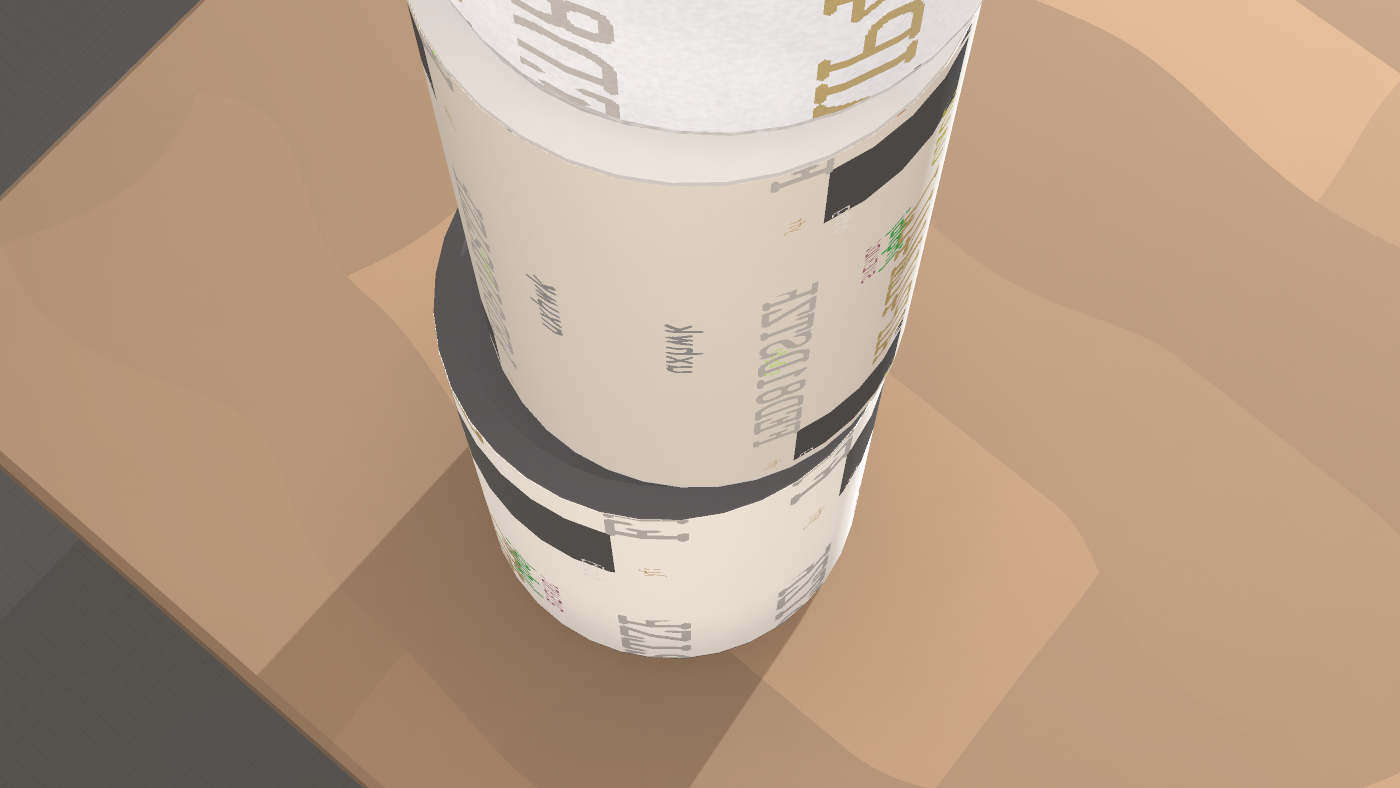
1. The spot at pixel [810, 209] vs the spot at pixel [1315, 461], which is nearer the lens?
the spot at pixel [810, 209]
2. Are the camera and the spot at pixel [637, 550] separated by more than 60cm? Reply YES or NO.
NO
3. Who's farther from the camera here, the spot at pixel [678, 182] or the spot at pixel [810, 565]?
the spot at pixel [810, 565]
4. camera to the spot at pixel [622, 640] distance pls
44.8cm
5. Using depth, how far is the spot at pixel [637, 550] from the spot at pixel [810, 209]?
13.1cm
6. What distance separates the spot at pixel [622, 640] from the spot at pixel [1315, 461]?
14.7cm
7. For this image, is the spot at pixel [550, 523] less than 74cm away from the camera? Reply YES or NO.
YES
